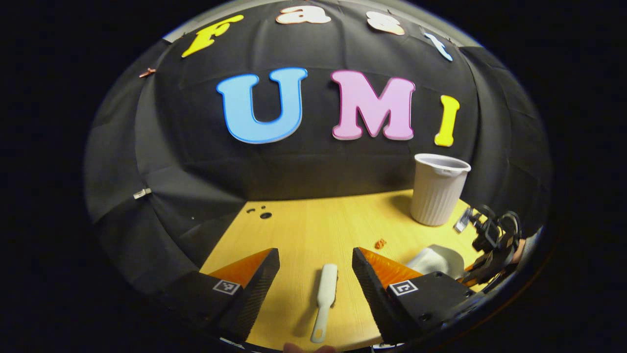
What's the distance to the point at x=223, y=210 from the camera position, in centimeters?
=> ~63.4 cm.
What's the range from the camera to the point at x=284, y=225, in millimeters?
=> ~544 mm.
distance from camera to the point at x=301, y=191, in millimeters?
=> ~654 mm.
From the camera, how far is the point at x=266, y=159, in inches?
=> ~21.8 in.
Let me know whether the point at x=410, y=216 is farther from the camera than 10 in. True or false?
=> True.
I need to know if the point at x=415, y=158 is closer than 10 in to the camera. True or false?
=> False.
